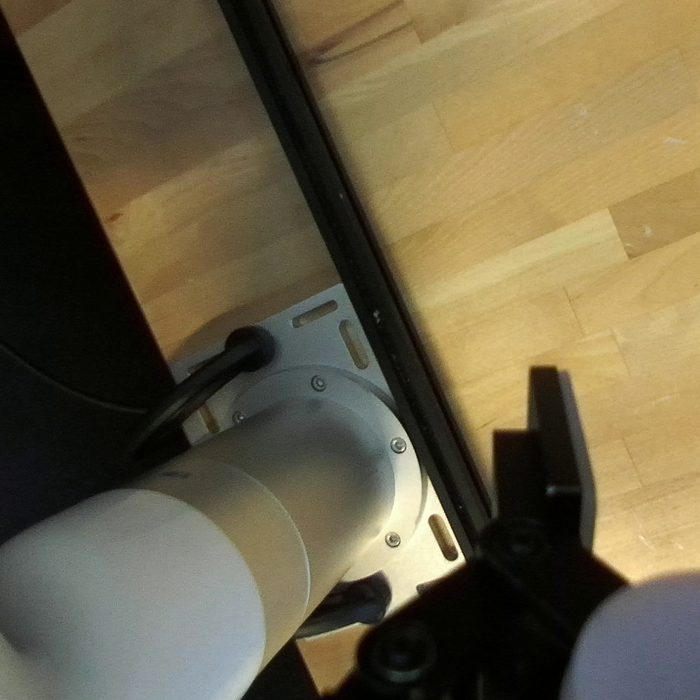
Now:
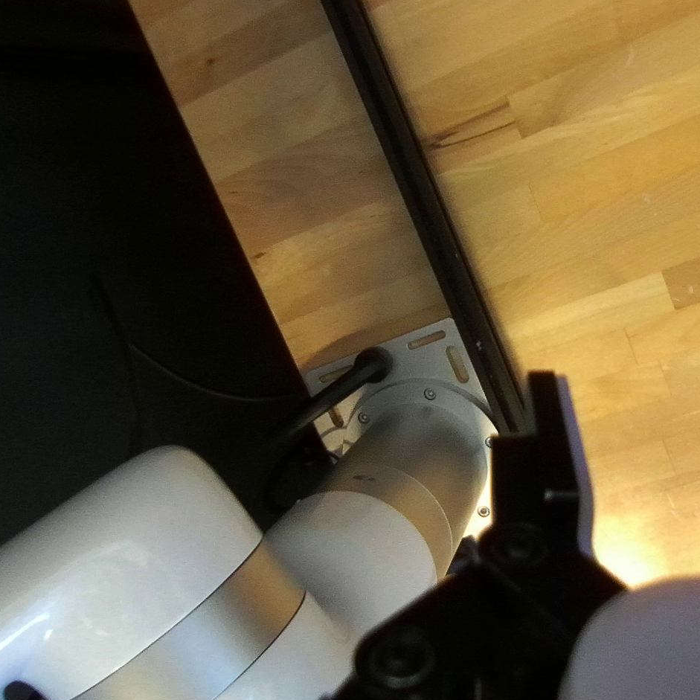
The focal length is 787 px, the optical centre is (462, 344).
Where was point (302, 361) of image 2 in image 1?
[170, 350]
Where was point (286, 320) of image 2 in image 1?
[149, 299]
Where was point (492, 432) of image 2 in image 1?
[398, 431]
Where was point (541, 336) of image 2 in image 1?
[459, 304]
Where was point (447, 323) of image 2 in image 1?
[337, 290]
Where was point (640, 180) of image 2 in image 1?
[573, 87]
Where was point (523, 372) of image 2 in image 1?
[439, 353]
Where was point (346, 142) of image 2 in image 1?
[209, 65]
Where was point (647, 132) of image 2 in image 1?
[579, 21]
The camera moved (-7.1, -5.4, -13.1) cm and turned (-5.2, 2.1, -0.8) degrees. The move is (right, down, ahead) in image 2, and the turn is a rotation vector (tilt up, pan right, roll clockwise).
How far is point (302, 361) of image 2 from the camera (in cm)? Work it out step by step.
In image 1: (170, 350)
Lens distortion: small
With the camera's turn undone = (170, 350) rotated by (5.2, -2.1, 0.8) degrees = (136, 274)
Disparity in x = 136 - 302 = -166 px
Pixels from centre = 136 - 462 = -326 px
Depth = (focal length · move right - pixels from centre · move ahead) / disparity = (787 · (-7.1) - (-326) · (-13.1)) / (-166) = (-5587.7 - 4270.6) / (-166) = -9858.3 / (-166) = 59.4 cm
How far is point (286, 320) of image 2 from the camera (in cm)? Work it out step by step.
In image 1: (149, 299)
Lens distortion: small
With the camera's turn undone = (149, 299) rotated by (5.2, -2.1, 0.8) degrees = (113, 221)
Disparity in x = 113 - 286 = -173 px
Pixels from centre = 113 - 462 = -349 px
Depth = (focal length · move right - pixels from centre · move ahead) / disparity = (787 · (-7.1) - (-349) · (-13.1)) / (-173) = (-5587.7 - 4571.9) / (-173) = -10159.6 / (-173) = 58.7 cm
